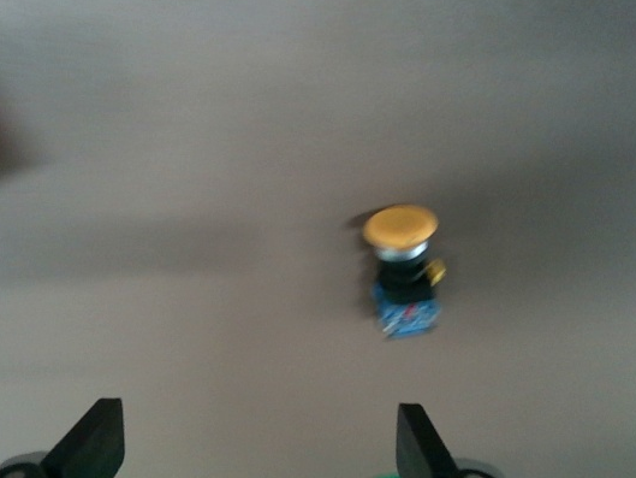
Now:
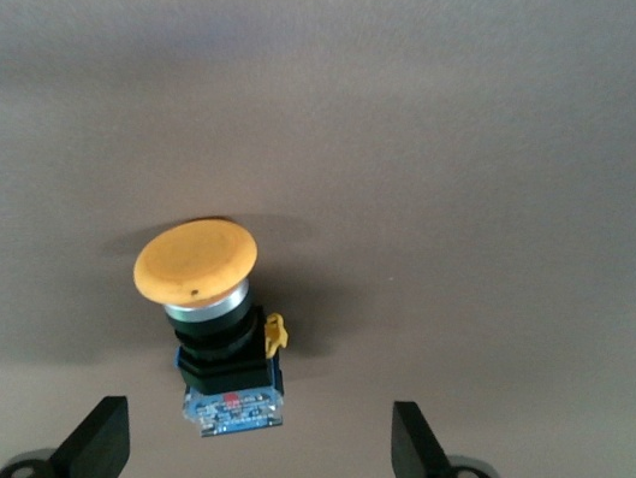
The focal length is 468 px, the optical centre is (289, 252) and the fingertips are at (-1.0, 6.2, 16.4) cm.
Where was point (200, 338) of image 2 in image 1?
[396, 272]
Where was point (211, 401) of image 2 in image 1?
[398, 312]
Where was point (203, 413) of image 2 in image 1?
[391, 321]
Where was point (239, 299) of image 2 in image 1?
[420, 249]
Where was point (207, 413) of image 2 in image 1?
[393, 322]
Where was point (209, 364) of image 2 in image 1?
[399, 287]
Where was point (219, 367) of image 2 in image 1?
[404, 290]
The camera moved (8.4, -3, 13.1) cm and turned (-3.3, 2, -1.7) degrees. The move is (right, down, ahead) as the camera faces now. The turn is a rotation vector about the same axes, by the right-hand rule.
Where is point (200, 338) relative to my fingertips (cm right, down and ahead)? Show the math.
Same point in image 1: (396, 272)
Lens distortion: small
Without the rotation = (396, 272) rotated by (3.3, -2, 1.7) degrees = (379, 248)
Disparity in x = 379 - 200 = 179 px
Pixels from centre = 379 - 289 = 90 px
Depth = (focal length * move right - pixels from centre * move ahead) / disparity = (468 * 8.4 - 90 * 13.1) / 179 = (3931.2 - 1179) / 179 = 2752.2 / 179 = 15.4 cm
Right of the camera = (x - centre x) * depth / focal length = (200 - 289) * 15.4 / 468 = -2.9 cm
Down from the camera = (y - centre y) * depth / focal length = (338 - 252) * 15.4 / 468 = 2.8 cm
Offset = (right, down, depth) - fingertips = (-2.9, 2.8, 15.4) - (-1.0, 6.2, 16.4) = (-1.9, -3.4, -1.0) cm
Would closing now pinch that exact spot? no
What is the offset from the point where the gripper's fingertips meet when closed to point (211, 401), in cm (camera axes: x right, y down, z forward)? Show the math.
Same point in image 1: (398, 312)
Lens distortion: small
Without the rotation = (398, 312) rotated by (3.3, -2, 1.7) degrees = (379, 287)
Disparity in x = 379 - 211 = 168 px
Pixels from centre = 379 - 289 = 90 px
Depth = (focal length * move right - pixels from centre * move ahead) / disparity = (468 * 8.4 - 90 * 13.1) / 168 = (3931.2 - 1179) / 168 = 2752.2 / 168 = 16.4 cm
Right of the camera = (x - centre x) * depth / focal length = (211 - 289) * 16.4 / 468 = -2.7 cm
Down from the camera = (y - centre y) * depth / focal length = (401 - 252) * 16.4 / 468 = 5.2 cm
Offset = (right, down, depth) - fingertips = (-2.7, 5.2, 16.4) - (-1.0, 6.2, 16.4) = (-1.7, -1.0, 0.0) cm
Would closing now pinch that exact spot? yes
